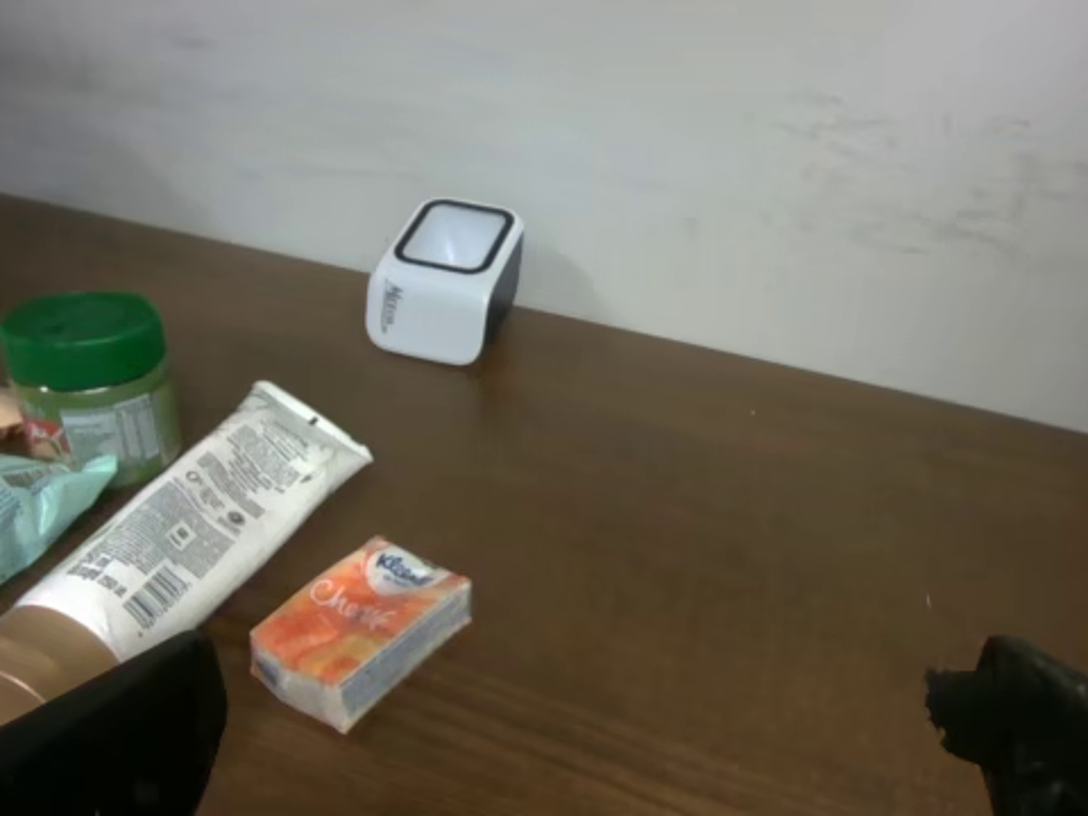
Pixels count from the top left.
the orange tissue pack at (363, 622)_width: 7.6 cm.
camera depth of the orange tissue pack at (363, 622): 28.5 cm.
